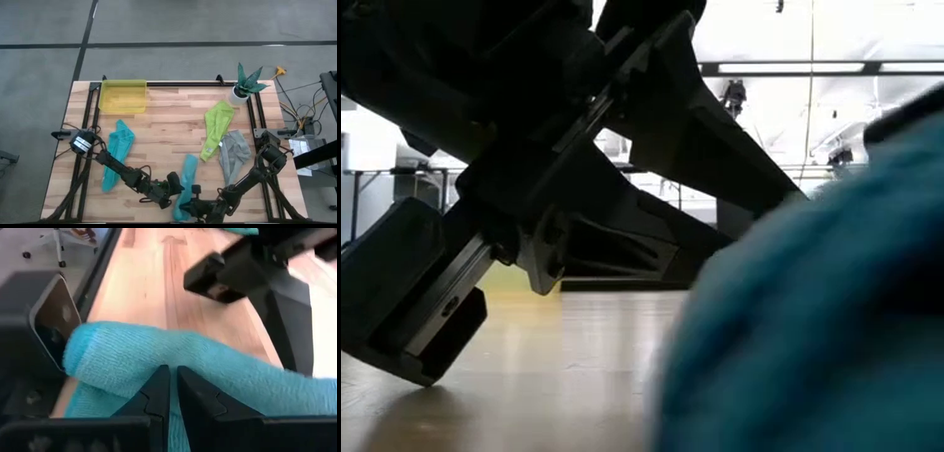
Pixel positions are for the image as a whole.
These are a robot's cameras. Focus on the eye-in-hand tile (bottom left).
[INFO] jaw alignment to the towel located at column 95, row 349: Left by 1.7 inches / up by 0.6 inches.
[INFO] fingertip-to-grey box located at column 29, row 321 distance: 2.9 inches.
